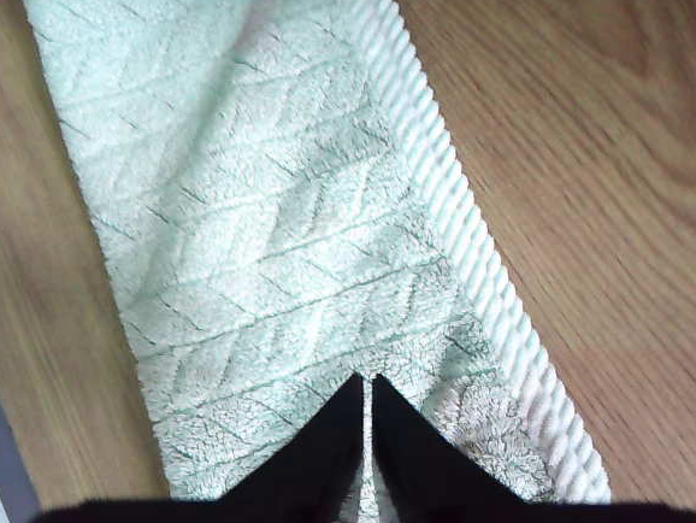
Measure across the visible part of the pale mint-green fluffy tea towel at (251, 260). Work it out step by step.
Physical size ≈ 13.8 cm
Opposite edges: (116, 302), (471, 194)
Size in pixels = √((471 − 116)² + (302 − 194)²) = 371 px
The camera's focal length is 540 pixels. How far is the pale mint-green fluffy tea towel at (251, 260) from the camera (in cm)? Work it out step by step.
Depth = focal length × physical size ÷ size in pixels = 540 × 13.8 ÷ 371 = 20.1 cm
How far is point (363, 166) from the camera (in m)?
0.20
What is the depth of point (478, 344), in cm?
18.6
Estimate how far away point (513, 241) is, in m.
0.20
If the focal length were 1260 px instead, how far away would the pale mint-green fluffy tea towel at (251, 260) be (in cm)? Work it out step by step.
Depth = focal length × physical size ÷ size in pixels = 1260 × 13.8 ÷ 371 = 46.9 cm
